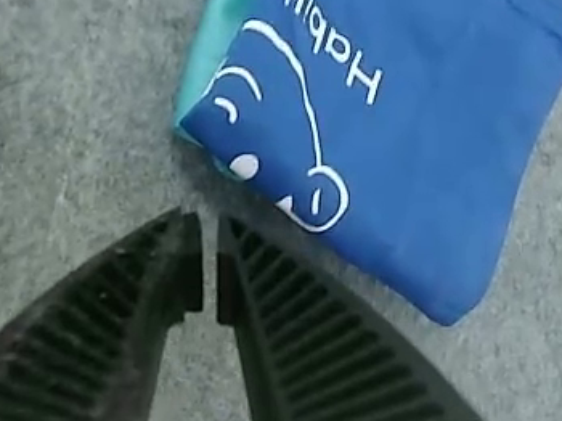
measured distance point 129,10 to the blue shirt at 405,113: 5.1 inches.
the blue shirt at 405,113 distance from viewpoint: 12.9 inches.
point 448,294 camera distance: 13.1 inches.
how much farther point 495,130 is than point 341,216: 2.2 inches.
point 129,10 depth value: 10.9 inches.
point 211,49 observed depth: 11.2 inches.
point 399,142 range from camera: 12.7 inches.
